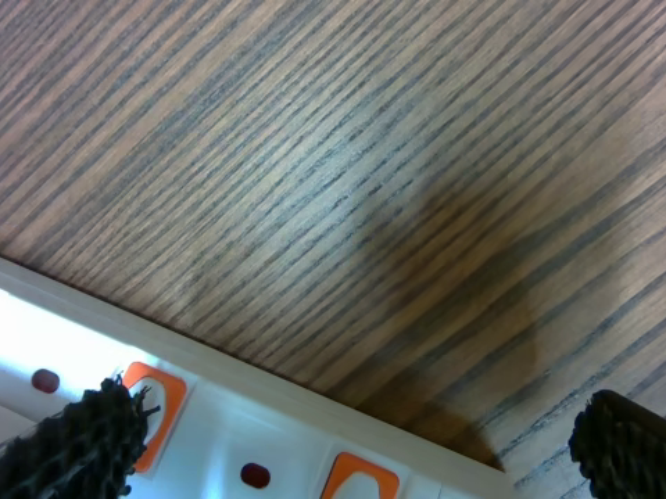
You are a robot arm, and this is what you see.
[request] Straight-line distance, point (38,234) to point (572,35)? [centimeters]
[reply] approximately 15.2 cm
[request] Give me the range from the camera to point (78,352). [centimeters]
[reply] approximately 11.0 cm
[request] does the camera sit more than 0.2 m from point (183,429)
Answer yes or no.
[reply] no
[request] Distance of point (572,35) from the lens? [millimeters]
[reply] approximately 104 mm
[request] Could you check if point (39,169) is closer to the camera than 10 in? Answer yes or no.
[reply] yes
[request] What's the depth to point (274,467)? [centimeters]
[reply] approximately 10.1 cm
